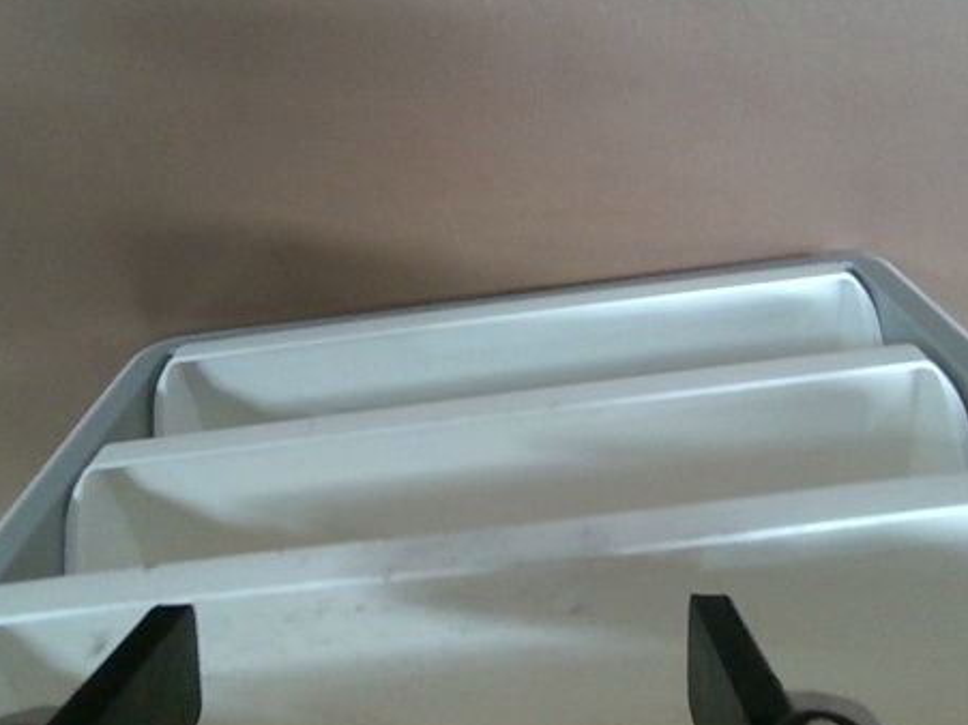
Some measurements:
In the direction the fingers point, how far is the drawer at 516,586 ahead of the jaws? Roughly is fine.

1cm forward.

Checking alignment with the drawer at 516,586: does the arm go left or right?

I'd say right.

